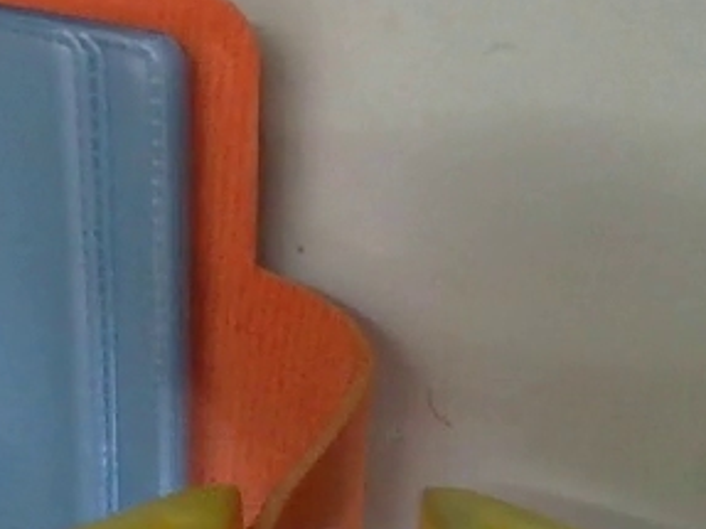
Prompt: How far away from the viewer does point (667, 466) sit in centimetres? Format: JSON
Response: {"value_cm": 10.2}

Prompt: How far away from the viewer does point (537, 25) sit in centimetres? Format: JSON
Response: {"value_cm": 9.0}

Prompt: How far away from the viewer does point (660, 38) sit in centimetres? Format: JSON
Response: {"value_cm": 8.7}

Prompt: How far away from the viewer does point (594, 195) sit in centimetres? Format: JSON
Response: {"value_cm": 9.4}

